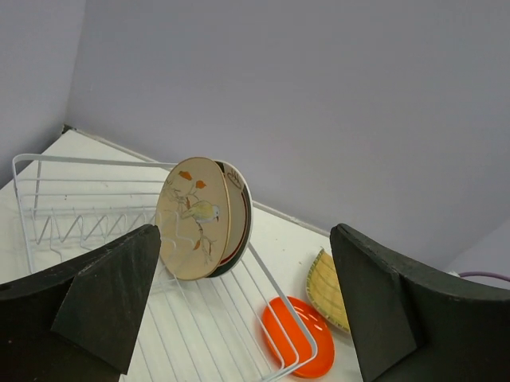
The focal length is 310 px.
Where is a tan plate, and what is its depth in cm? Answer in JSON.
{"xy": [194, 204], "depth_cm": 51.6}
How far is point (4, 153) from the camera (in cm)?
51.7
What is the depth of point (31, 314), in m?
0.065
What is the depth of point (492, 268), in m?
0.888
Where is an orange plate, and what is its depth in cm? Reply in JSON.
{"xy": [321, 364], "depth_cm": 53.4}
